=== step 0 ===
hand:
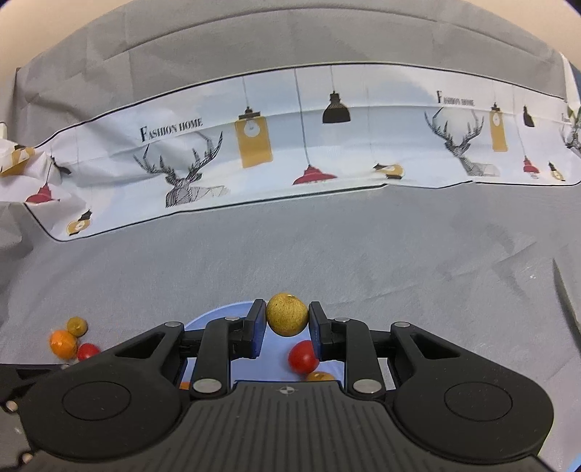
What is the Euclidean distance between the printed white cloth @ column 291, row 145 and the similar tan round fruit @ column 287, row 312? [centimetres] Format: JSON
{"result_cm": 45.0}
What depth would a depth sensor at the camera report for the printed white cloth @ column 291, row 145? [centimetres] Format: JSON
{"result_cm": 51.9}
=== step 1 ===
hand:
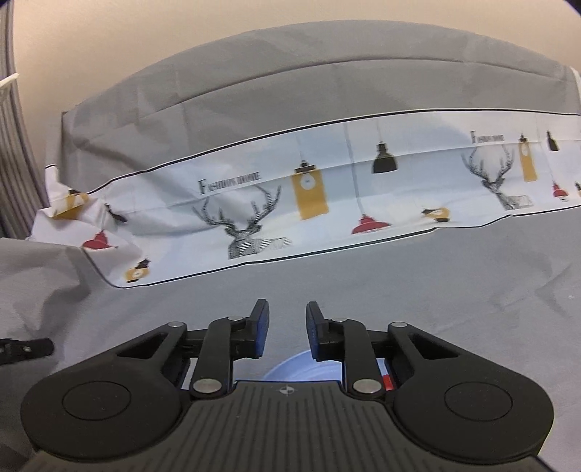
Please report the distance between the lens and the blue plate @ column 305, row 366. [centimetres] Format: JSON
{"result_cm": 28.1}
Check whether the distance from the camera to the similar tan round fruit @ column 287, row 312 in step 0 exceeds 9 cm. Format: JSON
{"result": true}
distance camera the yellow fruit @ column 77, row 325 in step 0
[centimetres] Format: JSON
{"result_cm": 26.1}
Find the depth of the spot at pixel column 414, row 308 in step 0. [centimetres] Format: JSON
{"result_cm": 28.0}
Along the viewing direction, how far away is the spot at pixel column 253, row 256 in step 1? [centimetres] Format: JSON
{"result_cm": 49.3}
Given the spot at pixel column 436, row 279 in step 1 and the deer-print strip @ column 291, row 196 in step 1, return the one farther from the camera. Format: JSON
{"result": "deer-print strip @ column 291, row 196 in step 1"}
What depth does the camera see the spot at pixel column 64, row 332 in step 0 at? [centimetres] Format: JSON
{"result_cm": 24.1}
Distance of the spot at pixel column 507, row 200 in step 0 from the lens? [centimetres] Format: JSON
{"result_cm": 40.8}
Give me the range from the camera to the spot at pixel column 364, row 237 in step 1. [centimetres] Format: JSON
{"result_cm": 48.1}
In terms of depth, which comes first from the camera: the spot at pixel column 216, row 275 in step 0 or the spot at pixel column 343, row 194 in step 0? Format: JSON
{"result": "spot at pixel column 216, row 275 in step 0"}
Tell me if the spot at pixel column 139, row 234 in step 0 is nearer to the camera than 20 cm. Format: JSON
{"result": false}
